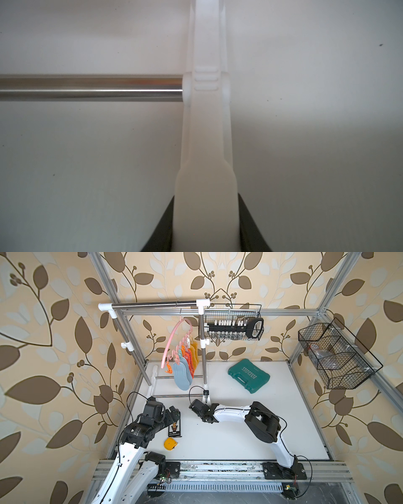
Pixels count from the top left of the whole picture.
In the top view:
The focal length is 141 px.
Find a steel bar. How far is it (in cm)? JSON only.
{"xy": [87, 88], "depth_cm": 13.0}
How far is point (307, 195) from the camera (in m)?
0.107
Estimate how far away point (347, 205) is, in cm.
10.5
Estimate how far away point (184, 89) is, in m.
0.097
